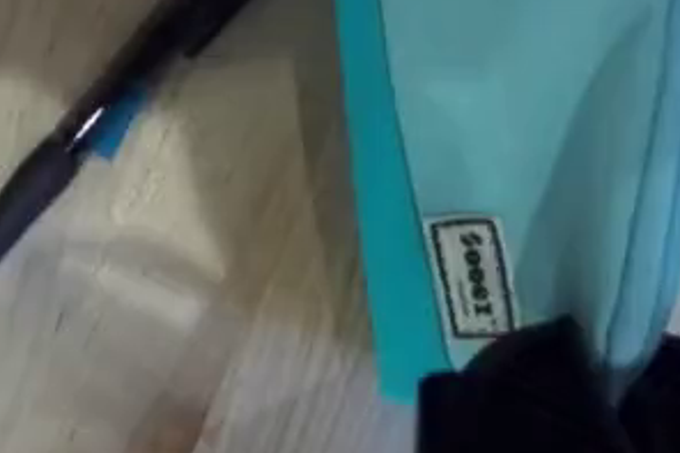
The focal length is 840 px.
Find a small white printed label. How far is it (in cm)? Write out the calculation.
Position in the image: (467, 251)
Edges: (437, 283), (505, 271)
Size in pixels = sqrt((505 - 437)^2 + (283 - 271)^2) = 69 px
Actual size ≈ 1.6 cm
Depth = focal length * actual size / size in pixels = 840 * 1.6 / 69 = 19.5 cm
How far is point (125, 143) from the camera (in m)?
0.23
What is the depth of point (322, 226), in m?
0.24
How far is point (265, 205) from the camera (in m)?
0.24
